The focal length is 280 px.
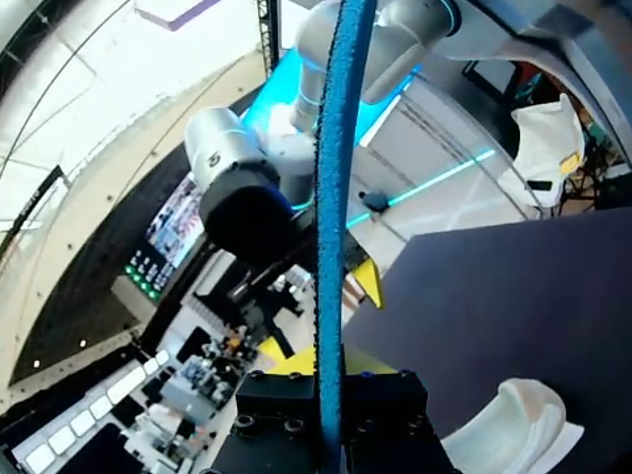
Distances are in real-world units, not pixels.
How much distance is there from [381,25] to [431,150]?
12.737ft

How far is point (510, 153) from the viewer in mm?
1540

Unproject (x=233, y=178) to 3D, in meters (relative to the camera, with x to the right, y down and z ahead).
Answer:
(-0.067, -0.048, 0.217)

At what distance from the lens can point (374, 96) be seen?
0.38 meters

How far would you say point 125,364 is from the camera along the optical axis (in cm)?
573.6

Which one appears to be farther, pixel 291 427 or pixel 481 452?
pixel 481 452

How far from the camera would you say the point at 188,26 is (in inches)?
144.01

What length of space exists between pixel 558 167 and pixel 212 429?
700.3 centimetres

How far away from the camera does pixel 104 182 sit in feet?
15.76

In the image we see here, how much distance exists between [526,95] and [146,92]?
20.225 ft

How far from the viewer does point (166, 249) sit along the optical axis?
6.79 meters

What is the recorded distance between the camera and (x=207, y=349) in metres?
6.54

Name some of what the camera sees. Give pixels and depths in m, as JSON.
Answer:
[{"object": "shoe", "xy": [511, 436], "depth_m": 0.153}]

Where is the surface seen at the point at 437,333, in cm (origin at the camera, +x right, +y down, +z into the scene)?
(24.8, 20.0, 50.9)

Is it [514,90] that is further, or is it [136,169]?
[136,169]

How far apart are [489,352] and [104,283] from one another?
837.0 cm

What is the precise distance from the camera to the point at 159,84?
14.644ft

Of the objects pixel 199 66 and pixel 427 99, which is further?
pixel 199 66
